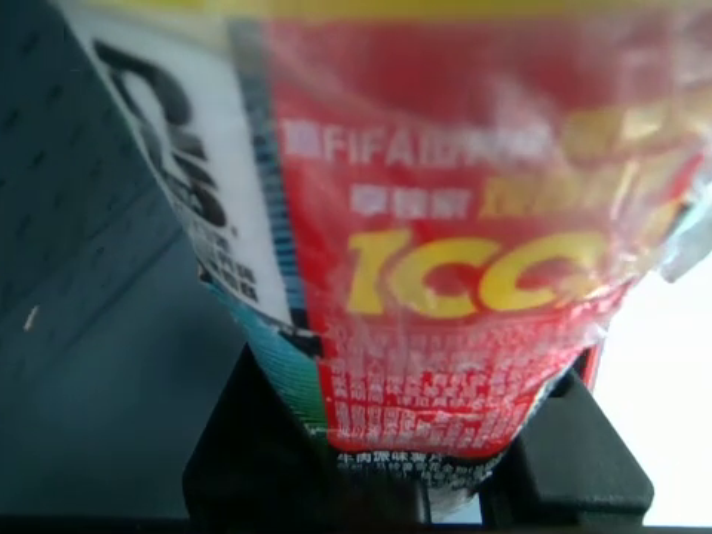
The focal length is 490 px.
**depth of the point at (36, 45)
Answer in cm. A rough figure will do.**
Approximately 22 centimetres.

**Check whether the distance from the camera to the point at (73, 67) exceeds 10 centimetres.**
yes

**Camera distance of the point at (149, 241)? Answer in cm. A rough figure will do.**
It's about 32 centimetres away.

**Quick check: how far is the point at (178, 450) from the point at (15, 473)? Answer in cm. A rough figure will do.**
About 8 centimetres, straight-line.

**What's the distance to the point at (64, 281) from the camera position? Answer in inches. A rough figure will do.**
The point at (64, 281) sits about 11 inches away.

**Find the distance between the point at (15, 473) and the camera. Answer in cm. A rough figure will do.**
It's roughly 24 centimetres from the lens.

